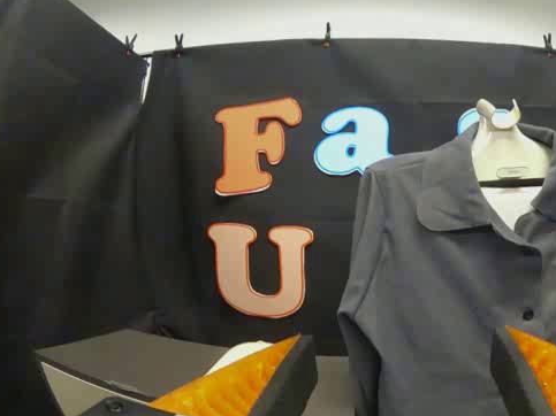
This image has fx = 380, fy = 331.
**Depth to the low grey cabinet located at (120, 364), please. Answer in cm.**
60 cm

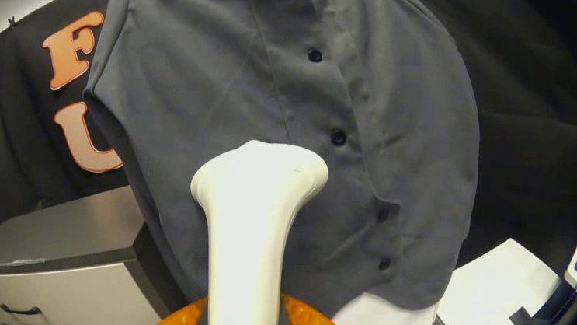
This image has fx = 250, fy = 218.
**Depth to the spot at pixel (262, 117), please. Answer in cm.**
23 cm

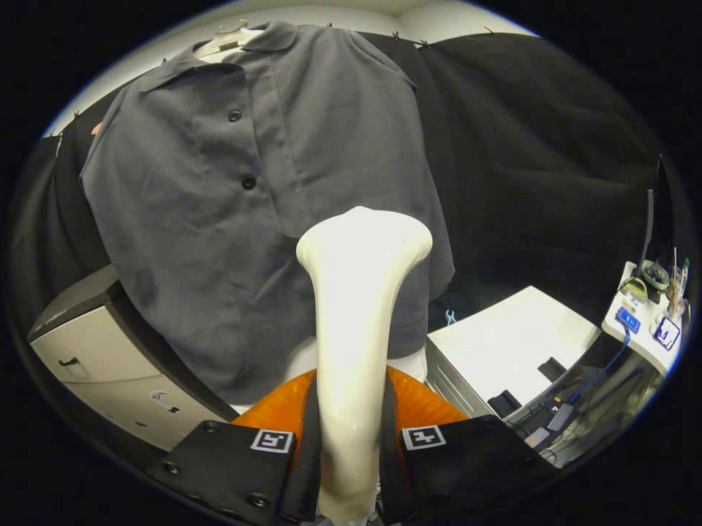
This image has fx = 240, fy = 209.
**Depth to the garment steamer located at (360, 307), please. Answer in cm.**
12 cm

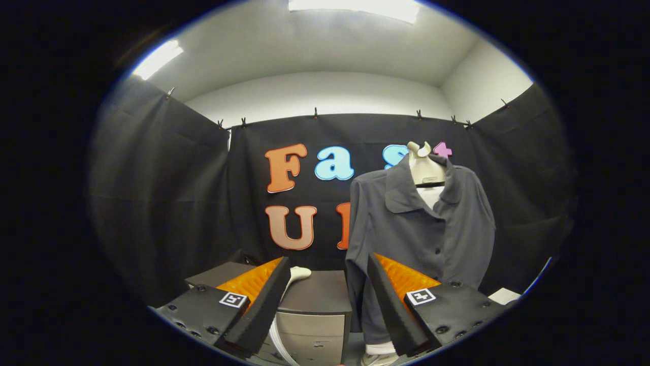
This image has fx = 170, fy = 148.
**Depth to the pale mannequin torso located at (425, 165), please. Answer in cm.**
41 cm

